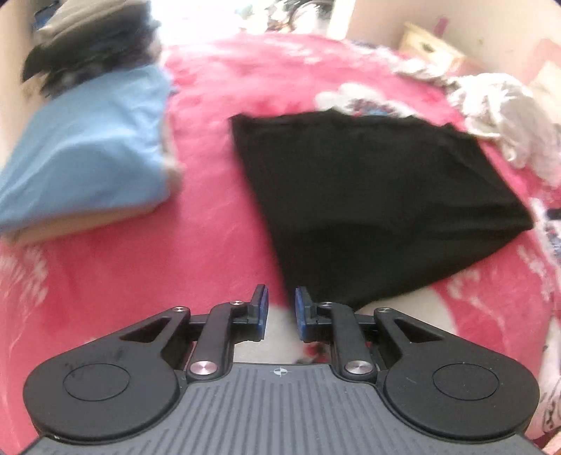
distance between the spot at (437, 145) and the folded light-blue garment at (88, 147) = 19 in
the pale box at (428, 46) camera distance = 43 in
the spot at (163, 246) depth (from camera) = 9 in
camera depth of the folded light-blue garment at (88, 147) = 7 in
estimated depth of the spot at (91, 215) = 8 in
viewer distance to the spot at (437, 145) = 15 in
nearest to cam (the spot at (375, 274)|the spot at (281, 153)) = The spot at (375, 274)
